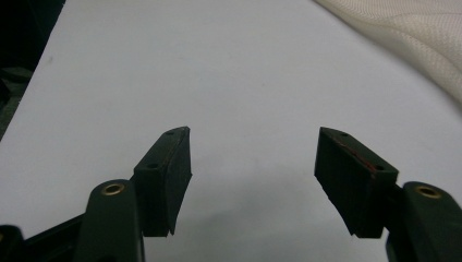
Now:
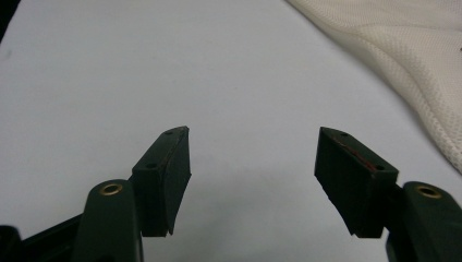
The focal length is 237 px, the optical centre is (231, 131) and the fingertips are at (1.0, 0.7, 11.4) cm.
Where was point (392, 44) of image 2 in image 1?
[431, 33]
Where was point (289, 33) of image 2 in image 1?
[315, 29]
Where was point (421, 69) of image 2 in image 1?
out of view
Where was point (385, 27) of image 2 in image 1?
[421, 16]
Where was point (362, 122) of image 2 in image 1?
[397, 117]
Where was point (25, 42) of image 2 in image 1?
[64, 47]
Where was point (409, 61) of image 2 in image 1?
[452, 50]
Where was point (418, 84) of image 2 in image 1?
out of view
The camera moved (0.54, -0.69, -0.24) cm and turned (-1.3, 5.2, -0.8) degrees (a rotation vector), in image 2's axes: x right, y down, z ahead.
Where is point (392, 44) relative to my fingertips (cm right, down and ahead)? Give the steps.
Match in image 1: (431, 33)
Lens distortion: small
Without the rotation = (431, 33) rotated by (1.3, -5.2, 0.8) degrees = (400, 36)
Disparity in x = 400 - 392 = 8 px, too small to triangulate
Estimated depth: about 24.0 cm
Right of the camera: about 16.5 cm
Down from the camera: about -8.9 cm
From the fingertips = (right, down, depth) - fingertips = (16.5, -8.9, 24.0) - (1.0, 0.7, 11.4) = (15.5, -9.6, 12.6) cm
Between the fingers? no
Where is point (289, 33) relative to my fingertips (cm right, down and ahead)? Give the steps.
Match in image 1: (315, 29)
Lens distortion: small
Without the rotation = (315, 29) rotated by (1.3, -5.2, 0.8) degrees = (294, 27)
Disparity in y = 27 - 33 = -6 px, too small to triangulate
Estimated depth: about 28.1 cm
Right of the camera = (x - centre x) * depth / focal length = (289 - 231) * 28.1 / 237 = 6.9 cm
Down from the camera = (y - centre y) * depth / focal length = (33 - 131) * 28.1 / 237 = -11.6 cm
From the fingertips = (right, down, depth) - fingertips = (6.9, -11.6, 28.1) - (1.0, 0.7, 11.4) = (5.9, -12.3, 16.7) cm
Between the fingers? no
